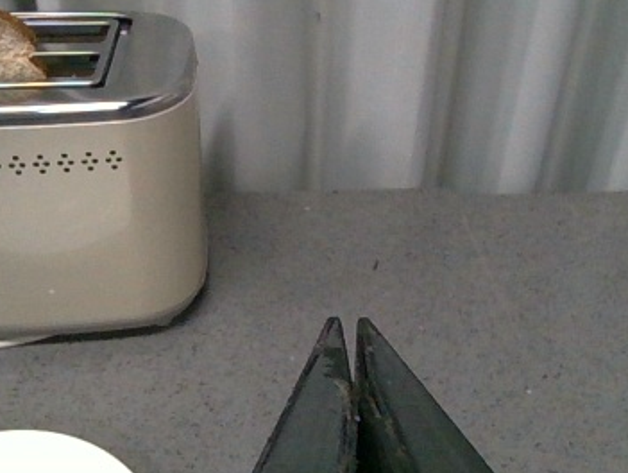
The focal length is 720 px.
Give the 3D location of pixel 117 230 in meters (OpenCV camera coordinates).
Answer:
(-0.120, -0.004, 0.429)

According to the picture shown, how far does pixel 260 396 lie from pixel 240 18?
29.5cm

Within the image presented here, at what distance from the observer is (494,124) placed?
65.6 cm

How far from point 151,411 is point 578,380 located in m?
0.275

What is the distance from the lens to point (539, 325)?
52.3 cm

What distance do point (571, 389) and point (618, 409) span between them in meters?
0.028

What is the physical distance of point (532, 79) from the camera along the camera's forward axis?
611 millimetres

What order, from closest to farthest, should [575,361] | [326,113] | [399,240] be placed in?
[575,361] < [399,240] < [326,113]

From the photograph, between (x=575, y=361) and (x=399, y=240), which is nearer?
(x=575, y=361)

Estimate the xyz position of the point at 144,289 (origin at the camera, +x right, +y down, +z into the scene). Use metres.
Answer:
(-0.111, 0.034, 0.463)

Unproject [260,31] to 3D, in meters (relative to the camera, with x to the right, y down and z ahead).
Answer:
(-0.044, -0.170, 0.576)

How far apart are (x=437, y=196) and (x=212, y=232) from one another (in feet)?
0.693

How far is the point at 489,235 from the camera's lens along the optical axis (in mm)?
613

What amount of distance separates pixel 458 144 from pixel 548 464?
33.4 cm

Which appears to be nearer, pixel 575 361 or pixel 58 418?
pixel 58 418

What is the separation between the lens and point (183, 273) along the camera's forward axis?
18.78 inches

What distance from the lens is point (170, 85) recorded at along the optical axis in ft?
1.327

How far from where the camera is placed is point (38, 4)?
1.823 ft

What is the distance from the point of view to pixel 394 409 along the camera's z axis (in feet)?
0.268

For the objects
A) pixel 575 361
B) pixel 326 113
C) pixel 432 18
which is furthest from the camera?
pixel 326 113

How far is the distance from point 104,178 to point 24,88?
0.067 m

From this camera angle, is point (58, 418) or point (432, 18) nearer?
point (58, 418)

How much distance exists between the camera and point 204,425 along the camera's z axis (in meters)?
0.438
